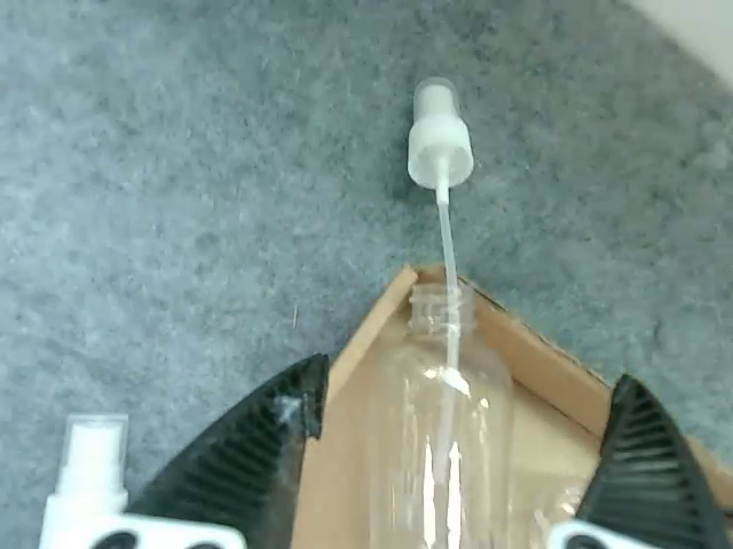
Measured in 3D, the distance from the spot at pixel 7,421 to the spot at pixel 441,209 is 0.161 m.
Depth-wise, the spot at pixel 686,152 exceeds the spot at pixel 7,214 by 0.043 m.
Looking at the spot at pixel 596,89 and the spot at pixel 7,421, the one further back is the spot at pixel 596,89.
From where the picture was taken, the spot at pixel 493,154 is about 0.211 m away.
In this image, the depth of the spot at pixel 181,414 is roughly 0.176 m.
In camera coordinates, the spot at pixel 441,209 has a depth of 0.183 m.
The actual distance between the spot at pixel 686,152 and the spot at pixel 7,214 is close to 0.268 m.
